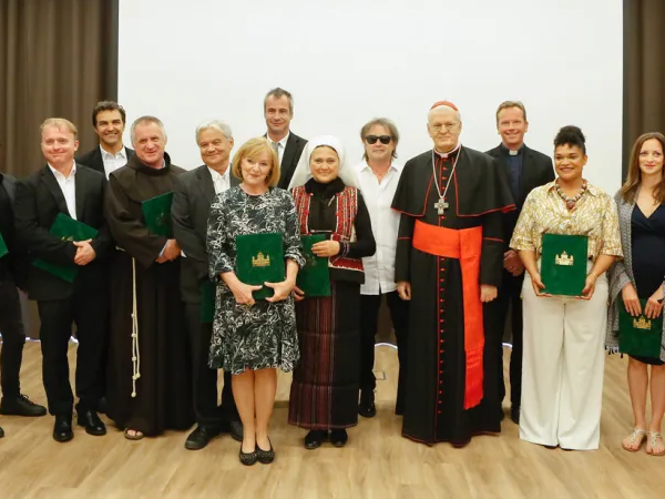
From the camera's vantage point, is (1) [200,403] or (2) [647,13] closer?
(1) [200,403]

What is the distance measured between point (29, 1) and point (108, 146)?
102 inches

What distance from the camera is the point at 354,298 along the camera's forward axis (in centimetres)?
326

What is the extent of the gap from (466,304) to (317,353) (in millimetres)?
742

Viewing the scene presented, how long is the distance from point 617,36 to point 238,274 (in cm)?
381

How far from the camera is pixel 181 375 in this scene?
349 centimetres

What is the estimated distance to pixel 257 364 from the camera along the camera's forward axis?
2.98 m

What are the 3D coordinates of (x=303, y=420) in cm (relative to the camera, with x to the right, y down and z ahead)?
(-14, 81, 329)

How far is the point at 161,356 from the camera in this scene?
11.3ft

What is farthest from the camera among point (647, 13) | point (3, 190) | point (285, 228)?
point (647, 13)

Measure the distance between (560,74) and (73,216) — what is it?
3691 mm

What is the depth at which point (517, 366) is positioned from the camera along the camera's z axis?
3.83 meters

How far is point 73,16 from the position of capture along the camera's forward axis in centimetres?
558

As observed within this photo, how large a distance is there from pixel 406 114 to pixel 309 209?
2.44 m

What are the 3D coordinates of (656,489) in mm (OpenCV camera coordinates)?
(1326, 981, 2844)

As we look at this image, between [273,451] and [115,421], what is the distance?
36.2 inches

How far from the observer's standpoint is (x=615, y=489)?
112 inches

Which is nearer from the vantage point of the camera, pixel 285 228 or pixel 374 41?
pixel 285 228

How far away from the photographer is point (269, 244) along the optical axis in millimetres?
2944

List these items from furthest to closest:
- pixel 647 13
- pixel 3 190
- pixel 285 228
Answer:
pixel 647 13 → pixel 3 190 → pixel 285 228

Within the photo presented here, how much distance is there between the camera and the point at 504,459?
10.5 feet

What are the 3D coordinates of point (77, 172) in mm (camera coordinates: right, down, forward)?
(-1260, -380, 3458)
